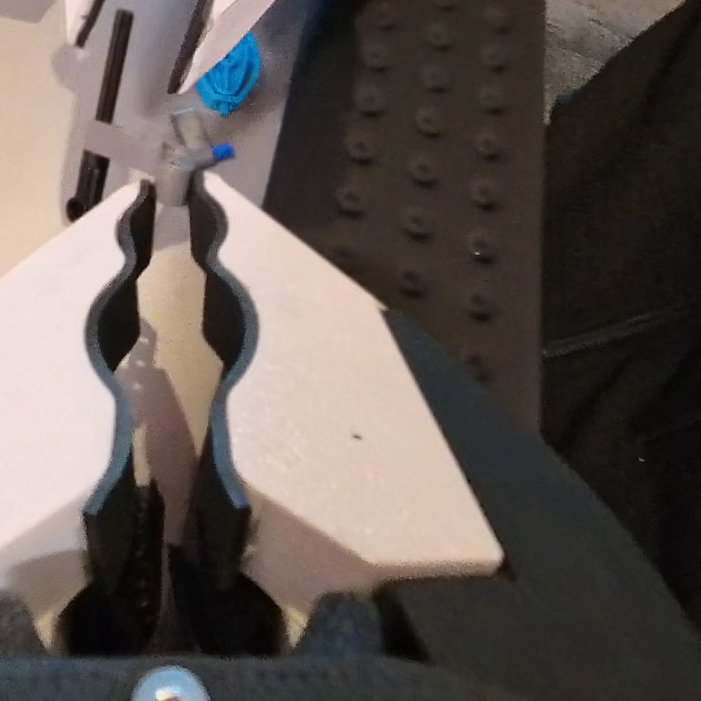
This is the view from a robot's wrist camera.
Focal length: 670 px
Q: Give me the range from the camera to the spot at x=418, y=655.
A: Approximately 6.5 cm
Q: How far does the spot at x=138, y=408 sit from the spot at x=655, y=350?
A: Approximately 17.7 cm
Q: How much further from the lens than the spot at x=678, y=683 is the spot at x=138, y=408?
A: Approximately 12.8 cm
